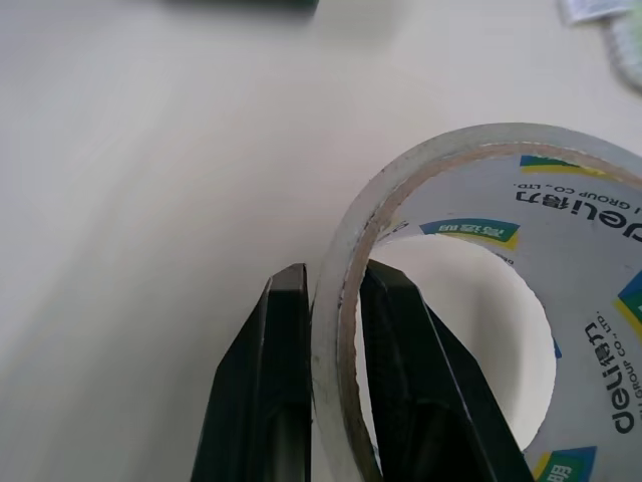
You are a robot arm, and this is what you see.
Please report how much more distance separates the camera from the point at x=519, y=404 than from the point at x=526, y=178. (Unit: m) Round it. 0.04 m
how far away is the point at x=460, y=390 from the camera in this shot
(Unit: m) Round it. 0.06 m
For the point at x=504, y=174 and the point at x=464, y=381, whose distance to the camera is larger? the point at x=504, y=174
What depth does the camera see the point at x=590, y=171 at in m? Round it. 0.08 m
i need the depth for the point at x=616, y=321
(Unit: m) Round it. 0.10 m
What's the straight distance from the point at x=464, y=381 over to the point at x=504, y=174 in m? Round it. 0.05 m
